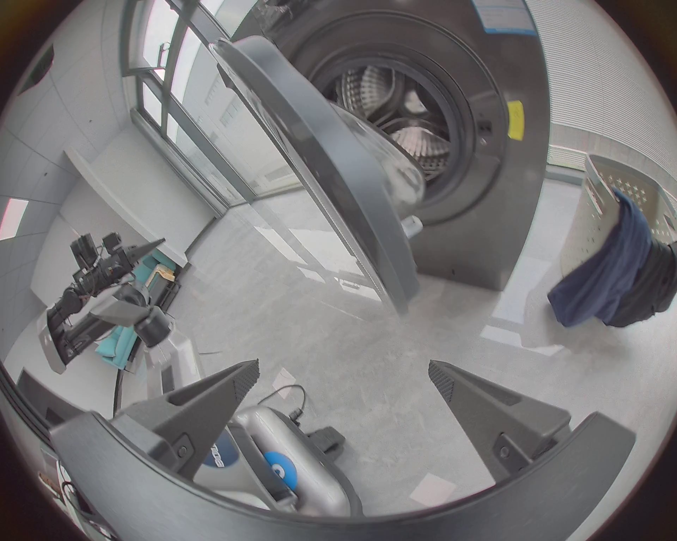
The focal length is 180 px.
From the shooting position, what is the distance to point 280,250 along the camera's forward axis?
1.20m

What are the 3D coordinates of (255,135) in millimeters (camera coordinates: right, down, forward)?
(-798, -1290, 1417)

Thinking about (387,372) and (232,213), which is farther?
(232,213)

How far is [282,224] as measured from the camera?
1433 mm

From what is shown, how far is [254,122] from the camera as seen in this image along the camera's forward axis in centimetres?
127.8

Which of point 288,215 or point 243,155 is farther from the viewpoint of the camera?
point 243,155

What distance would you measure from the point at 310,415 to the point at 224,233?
99.92 inches

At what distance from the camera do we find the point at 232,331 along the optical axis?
93.8 centimetres

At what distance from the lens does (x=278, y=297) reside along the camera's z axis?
0.91 meters

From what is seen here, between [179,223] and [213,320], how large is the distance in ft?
9.09

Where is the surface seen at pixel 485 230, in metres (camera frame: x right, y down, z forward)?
(0.306, -0.082, 0.315)

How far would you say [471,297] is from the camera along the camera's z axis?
48.5 centimetres

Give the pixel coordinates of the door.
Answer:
[339,175]

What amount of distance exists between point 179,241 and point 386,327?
3689mm

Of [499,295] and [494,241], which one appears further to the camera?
[499,295]

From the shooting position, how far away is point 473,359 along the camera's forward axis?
0.39 meters

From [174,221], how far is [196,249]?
0.69 metres

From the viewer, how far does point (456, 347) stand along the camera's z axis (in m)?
0.43
